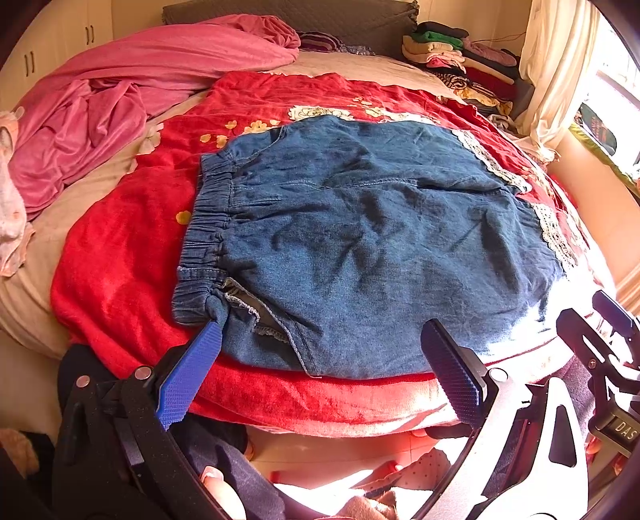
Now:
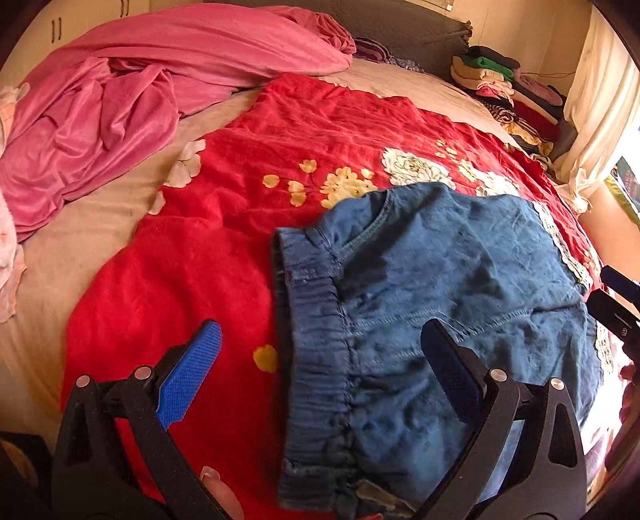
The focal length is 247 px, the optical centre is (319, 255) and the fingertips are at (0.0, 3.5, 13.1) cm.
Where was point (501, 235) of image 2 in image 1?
[397, 146]
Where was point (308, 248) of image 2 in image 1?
[217, 159]
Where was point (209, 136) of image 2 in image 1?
[166, 120]
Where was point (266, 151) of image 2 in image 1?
[203, 121]
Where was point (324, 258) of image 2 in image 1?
[227, 164]
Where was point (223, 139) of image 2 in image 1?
[176, 120]
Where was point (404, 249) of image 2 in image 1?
[279, 148]
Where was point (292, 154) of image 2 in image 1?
[220, 119]
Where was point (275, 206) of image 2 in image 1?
[207, 151]
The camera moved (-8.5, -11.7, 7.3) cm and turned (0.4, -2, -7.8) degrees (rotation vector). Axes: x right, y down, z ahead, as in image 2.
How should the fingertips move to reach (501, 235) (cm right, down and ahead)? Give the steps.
In image 1: (397, 146)
Lens distortion: too large to triangulate
Depth by eye ~ 25.0 cm
Right of the camera ~ 23.0 cm
Down from the camera ~ -2.6 cm
From the fingertips = (right, down, depth) - fingertips = (23.0, -2.6, 25.0) - (0.0, 3.5, 13.1) = (23.0, -6.1, 11.9) cm
Between the fingers? no
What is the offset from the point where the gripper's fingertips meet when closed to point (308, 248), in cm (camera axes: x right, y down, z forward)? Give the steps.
In image 1: (217, 159)
Lens distortion: too large to triangulate
Depth by eye ~ 18.4 cm
Right of the camera = (x - centre x) * depth / focal length = (308 - 319) * 18.4 / 247 = -0.8 cm
Down from the camera = (y - centre y) * depth / focal length = (248 - 255) * 18.4 / 247 = -0.5 cm
From the fingertips = (right, down, depth) - fingertips = (-0.8, -0.5, 18.4) - (0.0, 3.5, 13.1) = (-0.8, -4.0, 5.3) cm
Between the fingers? no
